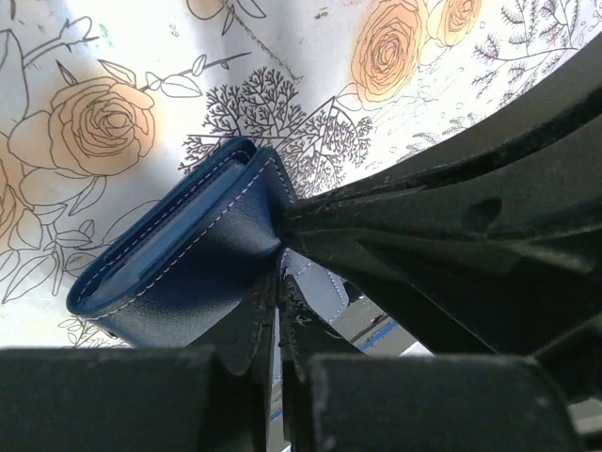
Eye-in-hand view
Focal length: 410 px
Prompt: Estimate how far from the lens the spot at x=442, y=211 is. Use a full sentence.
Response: From where the picture was taken, the spot at x=442, y=211 is about 3.4 inches away.

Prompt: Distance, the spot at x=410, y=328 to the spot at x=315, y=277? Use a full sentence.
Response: Measured point to point, the spot at x=410, y=328 and the spot at x=315, y=277 are 2.1 inches apart.

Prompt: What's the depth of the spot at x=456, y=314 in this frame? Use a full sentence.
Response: The z-distance from the camera to the spot at x=456, y=314 is 4.1 inches.

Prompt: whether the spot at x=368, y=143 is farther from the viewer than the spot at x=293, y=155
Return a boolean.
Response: True

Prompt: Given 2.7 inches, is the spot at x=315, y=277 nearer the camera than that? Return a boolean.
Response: False

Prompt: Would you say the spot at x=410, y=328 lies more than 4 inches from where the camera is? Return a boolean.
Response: True

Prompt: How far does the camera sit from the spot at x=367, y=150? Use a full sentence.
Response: The estimated depth of the spot at x=367, y=150 from the camera is 6.9 inches.

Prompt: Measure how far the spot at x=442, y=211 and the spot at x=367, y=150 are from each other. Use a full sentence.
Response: Between the spot at x=442, y=211 and the spot at x=367, y=150, the distance is 3.7 inches.

